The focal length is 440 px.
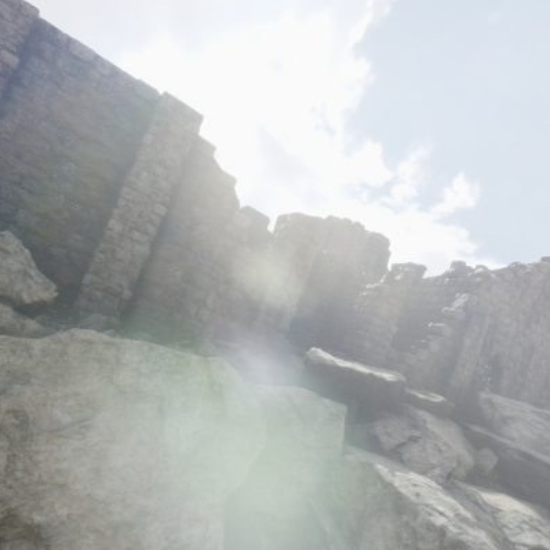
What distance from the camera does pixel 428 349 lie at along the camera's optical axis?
18.9m

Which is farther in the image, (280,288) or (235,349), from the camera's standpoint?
(280,288)

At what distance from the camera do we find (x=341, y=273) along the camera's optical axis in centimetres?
2238

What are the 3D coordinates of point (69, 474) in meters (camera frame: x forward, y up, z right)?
(7.12, -3.41, -3.49)

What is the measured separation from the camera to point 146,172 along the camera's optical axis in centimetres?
1290

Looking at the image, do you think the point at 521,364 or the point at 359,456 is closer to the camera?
the point at 359,456

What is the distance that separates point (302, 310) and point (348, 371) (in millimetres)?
9317

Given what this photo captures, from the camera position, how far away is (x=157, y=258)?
13.3 metres

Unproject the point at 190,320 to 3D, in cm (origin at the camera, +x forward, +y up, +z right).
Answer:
(1384, -149, -267)

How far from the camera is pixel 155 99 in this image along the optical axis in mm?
13351

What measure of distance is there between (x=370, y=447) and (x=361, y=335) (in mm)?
5759

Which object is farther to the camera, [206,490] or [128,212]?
[128,212]

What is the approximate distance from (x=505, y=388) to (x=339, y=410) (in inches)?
577

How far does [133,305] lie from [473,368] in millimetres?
15303

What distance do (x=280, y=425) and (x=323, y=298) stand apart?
12.3 m

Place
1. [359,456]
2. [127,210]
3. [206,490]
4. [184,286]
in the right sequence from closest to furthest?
[206,490], [359,456], [127,210], [184,286]

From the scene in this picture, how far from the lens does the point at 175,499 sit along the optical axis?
762 cm

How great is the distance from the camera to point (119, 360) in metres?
8.56

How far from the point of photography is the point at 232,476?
8227 mm

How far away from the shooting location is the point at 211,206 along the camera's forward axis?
14194 mm

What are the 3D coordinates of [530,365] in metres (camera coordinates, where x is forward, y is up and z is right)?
(22.51, -4.76, 13.07)

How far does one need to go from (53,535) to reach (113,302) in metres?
6.76

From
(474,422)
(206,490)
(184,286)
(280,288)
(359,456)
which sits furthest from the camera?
(474,422)
